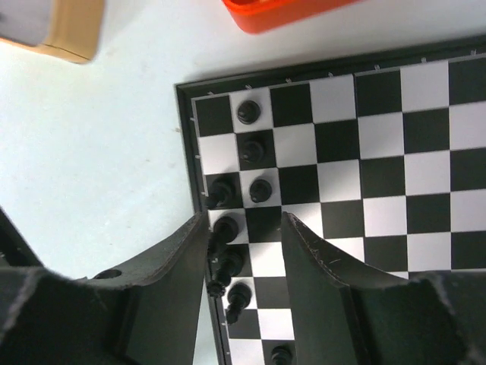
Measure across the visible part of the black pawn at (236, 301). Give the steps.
Actual size ≈ 3.8 cm
Edges: (227, 321), (245, 285)
Size in pixels = √((245 - 227)² + (321 - 285)²) = 40 px
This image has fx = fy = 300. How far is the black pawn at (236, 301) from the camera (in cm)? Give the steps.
Distance from the camera = focal length × actual size / size in pixels = 300 × 3.8 / 40 = 28.5 cm
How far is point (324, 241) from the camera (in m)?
0.102
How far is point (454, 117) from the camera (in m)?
0.237
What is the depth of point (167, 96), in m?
0.297
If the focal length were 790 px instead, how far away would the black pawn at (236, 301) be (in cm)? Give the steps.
Distance from the camera = focal length × actual size / size in pixels = 790 × 3.8 / 40 = 75.0 cm
